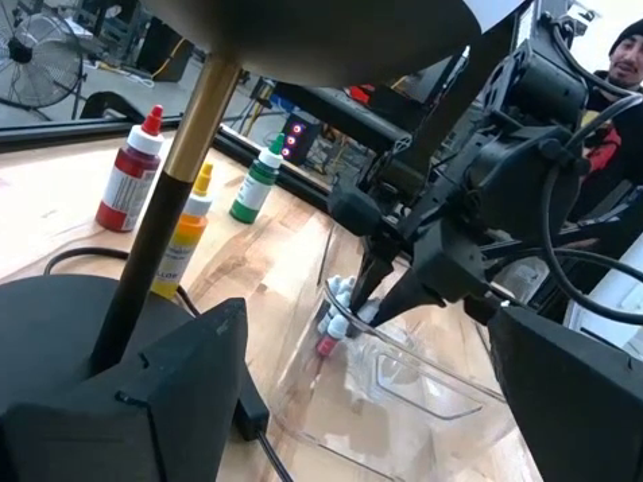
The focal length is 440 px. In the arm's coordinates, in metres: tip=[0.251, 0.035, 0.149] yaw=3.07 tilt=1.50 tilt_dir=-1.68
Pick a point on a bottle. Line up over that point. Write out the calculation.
Bottle: at (136, 159)
Going straight down, the gripper lands: below the picture
Error right in the picture: about -0.151 m
Error up in the picture: about 0.294 m
Picture right, in the arm's axes = (cos(yaw), sin(yaw)) = (cos(3.07), sin(3.07)) = (-0.997, 0.072)
Picture up, in the arm's axes = (-sin(yaw), cos(yaw)) = (-0.072, -0.997)
Move = error right * picture right + error up * picture up = -0.151 * (-0.997, 0.072) + 0.294 * (-0.072, -0.997) = (0.129, -0.304) m
Goal = tip + move = (0.251, 0.035) + (0.129, -0.304) = (0.380, -0.269) m
Distance to move = sqrt(0.129^2 + (-0.304)^2) = 0.330 m
Lined up to begin with (within 0.02 m)? 0.330 >= 0.02, so no
